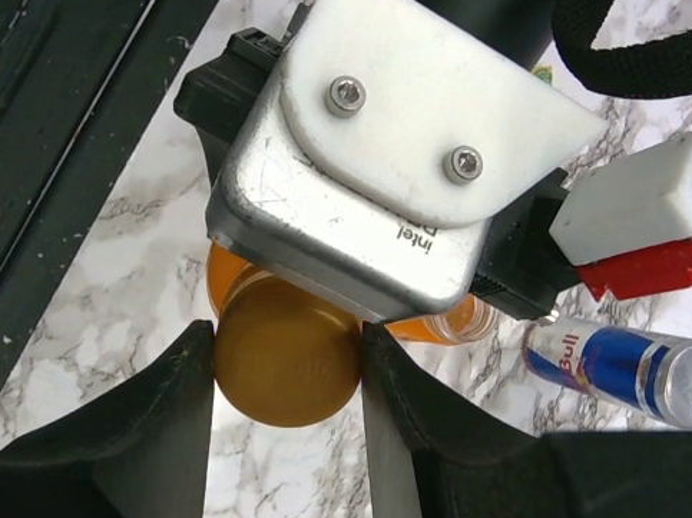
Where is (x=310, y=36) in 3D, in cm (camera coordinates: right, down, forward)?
(-0.5, -3.1, 7.9)

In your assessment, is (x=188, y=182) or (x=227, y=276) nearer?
(x=227, y=276)

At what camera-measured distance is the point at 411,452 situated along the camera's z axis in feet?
0.217

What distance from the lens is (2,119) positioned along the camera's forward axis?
13.44 inches

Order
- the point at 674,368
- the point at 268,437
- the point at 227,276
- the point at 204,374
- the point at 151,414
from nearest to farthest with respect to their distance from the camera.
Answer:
1. the point at 151,414
2. the point at 204,374
3. the point at 227,276
4. the point at 674,368
5. the point at 268,437

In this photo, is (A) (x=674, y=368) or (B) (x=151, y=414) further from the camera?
(A) (x=674, y=368)

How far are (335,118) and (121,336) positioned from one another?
0.329m

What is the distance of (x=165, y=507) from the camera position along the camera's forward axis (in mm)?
83

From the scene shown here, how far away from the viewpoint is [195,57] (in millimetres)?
376

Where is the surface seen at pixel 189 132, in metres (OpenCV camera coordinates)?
(-0.106, -0.086, 0.375)

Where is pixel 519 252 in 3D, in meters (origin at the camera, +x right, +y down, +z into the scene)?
(0.027, -0.001, 0.091)

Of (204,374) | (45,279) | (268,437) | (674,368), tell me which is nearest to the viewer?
(204,374)

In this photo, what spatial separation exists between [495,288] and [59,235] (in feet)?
1.117

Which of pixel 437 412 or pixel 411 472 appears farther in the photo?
pixel 437 412

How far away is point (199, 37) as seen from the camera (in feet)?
1.235

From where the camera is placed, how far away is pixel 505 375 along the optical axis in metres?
0.450

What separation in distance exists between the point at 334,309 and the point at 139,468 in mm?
71

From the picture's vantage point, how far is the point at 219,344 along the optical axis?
0.134 metres

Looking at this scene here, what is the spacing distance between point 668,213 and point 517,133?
1.02 inches

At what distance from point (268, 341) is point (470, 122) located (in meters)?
0.072

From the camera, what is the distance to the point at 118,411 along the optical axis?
0.281 ft

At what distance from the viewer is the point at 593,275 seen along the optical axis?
8.2 centimetres

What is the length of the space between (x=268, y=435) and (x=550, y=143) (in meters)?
0.348
